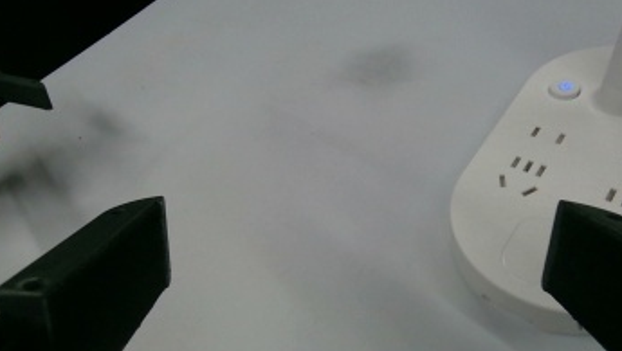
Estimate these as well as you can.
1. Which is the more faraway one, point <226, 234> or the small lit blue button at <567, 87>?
Point <226, 234>
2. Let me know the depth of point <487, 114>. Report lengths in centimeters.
26.3 cm
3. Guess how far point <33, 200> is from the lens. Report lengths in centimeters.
36.9 cm
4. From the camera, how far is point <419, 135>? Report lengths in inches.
10.7 in
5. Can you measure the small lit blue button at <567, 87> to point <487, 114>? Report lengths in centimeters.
5.1 cm
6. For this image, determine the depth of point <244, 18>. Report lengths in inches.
17.6 in
